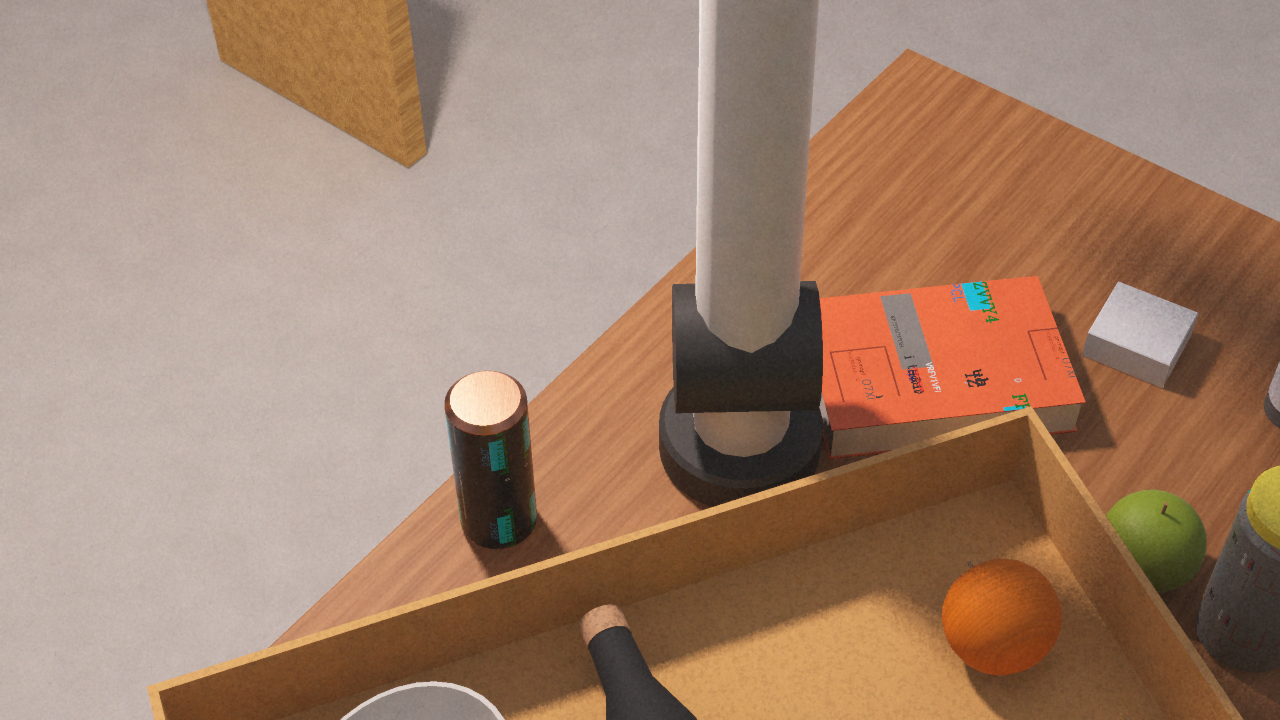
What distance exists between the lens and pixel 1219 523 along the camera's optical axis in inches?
49.45

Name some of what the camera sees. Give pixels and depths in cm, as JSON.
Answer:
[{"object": "box", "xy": [1140, 334], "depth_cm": 133.5}, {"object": "book", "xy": [940, 363], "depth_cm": 130.9}]

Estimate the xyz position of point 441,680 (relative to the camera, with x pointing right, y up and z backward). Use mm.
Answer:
(-128, -207, -1176)

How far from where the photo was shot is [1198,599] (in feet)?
3.989

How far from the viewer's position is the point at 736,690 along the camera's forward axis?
3.838 ft

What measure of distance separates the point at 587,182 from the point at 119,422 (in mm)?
680

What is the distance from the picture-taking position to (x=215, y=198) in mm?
2401

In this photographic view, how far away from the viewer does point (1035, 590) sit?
3.718 ft

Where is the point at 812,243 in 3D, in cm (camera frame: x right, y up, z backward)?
(13.6, 9.2, -143.6)

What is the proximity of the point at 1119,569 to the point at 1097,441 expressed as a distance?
16.6 cm

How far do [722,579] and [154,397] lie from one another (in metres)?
1.151

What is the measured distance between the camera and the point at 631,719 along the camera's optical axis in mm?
1093

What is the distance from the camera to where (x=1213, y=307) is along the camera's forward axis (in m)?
1.388

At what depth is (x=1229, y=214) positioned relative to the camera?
4.767ft

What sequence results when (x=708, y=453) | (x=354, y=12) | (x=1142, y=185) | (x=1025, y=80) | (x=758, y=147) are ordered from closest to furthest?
(x=758, y=147), (x=708, y=453), (x=1142, y=185), (x=354, y=12), (x=1025, y=80)

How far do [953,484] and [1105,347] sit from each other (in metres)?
0.179

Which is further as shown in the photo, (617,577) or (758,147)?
(617,577)
